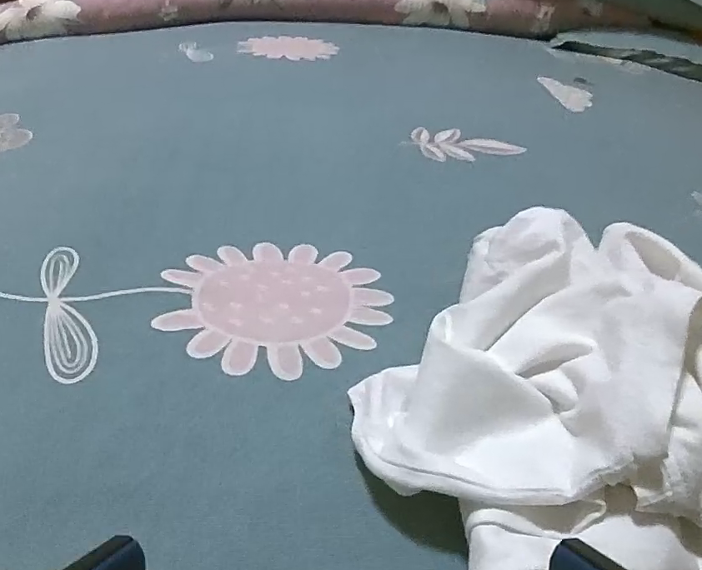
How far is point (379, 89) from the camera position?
2.381 feet

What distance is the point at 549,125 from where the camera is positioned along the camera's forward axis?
0.674m

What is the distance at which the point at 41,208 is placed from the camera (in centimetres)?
47.0

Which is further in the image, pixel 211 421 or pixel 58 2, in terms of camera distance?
pixel 58 2

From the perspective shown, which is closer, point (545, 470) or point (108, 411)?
point (545, 470)

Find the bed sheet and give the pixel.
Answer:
(22, 468)

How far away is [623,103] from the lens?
31.41 inches

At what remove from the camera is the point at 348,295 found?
15.36 inches

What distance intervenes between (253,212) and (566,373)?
11.08 inches

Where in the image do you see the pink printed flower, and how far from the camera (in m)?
(277, 310), 0.374 m

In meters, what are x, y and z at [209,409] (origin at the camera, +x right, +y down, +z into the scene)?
(-0.072, 0.062, 0.307)

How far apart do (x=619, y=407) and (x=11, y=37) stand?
1.203 meters

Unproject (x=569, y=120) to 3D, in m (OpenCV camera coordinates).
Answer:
(0.256, -0.204, 0.700)

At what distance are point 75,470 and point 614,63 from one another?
3.511ft

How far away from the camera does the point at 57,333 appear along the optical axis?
0.347 m

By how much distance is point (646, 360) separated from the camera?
0.764 feet

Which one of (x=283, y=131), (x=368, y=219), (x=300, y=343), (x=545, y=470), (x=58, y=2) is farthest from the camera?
(x=58, y=2)

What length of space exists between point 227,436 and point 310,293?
122mm

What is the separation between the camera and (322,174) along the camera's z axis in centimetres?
52.7
